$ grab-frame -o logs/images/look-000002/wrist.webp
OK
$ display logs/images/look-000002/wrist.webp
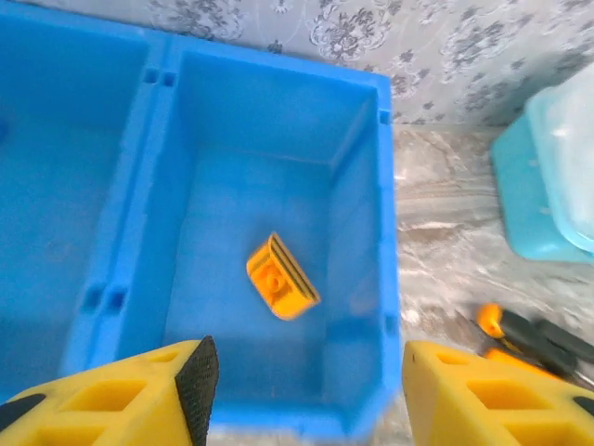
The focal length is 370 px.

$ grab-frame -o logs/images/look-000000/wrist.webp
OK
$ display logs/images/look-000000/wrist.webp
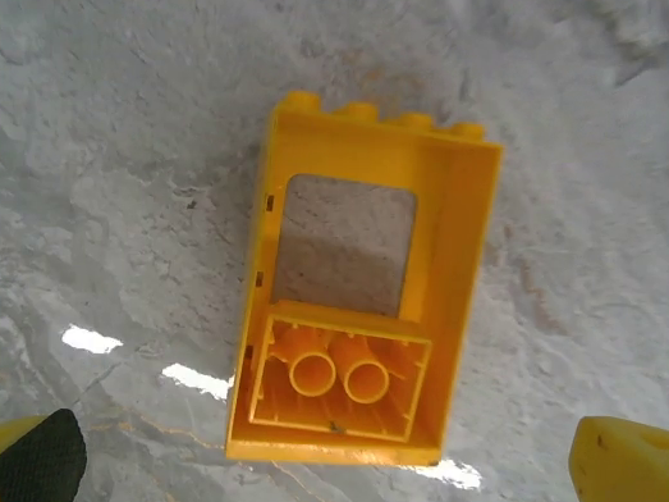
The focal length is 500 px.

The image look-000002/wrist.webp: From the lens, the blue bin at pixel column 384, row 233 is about 21.6 centimetres away.
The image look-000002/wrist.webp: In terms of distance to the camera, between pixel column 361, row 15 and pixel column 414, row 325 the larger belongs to pixel column 414, row 325.
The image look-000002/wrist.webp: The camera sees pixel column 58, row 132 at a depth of 30.9 centimetres.
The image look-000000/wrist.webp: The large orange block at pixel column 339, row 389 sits 15.2 centimetres from the camera.
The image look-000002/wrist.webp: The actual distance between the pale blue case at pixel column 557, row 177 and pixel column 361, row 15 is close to 20.9 centimetres.
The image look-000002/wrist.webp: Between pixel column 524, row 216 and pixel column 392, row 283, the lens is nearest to pixel column 392, row 283.
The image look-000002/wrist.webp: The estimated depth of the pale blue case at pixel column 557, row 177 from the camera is 30.3 centimetres.
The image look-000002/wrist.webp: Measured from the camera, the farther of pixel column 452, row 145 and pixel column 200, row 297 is pixel column 452, row 145.
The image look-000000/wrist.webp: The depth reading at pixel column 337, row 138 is 15.9 centimetres.
